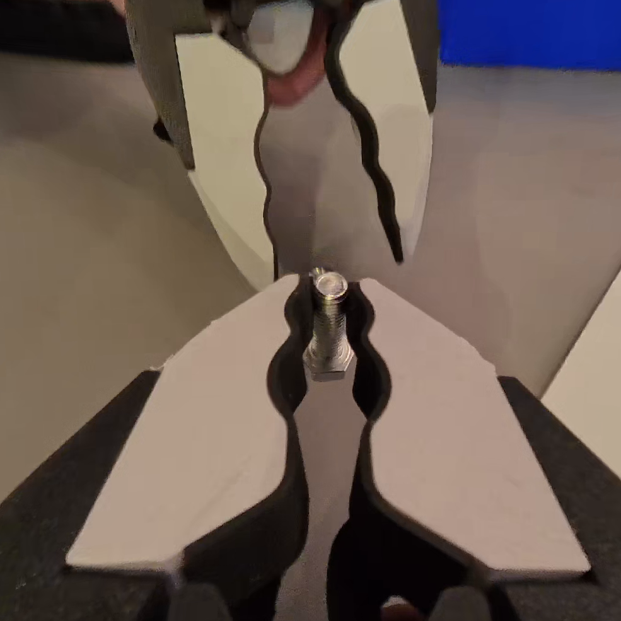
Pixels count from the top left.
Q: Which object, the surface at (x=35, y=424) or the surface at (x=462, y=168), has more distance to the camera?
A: the surface at (x=462, y=168)
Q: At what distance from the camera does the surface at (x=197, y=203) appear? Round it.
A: 0.28 meters
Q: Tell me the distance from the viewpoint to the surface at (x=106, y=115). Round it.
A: 0.32 meters
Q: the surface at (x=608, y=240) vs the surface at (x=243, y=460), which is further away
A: the surface at (x=608, y=240)
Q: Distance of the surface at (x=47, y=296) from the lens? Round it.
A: 0.24 meters
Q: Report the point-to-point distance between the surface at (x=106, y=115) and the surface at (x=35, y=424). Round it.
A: 0.20 meters
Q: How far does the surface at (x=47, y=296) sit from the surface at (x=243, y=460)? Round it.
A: 0.21 meters
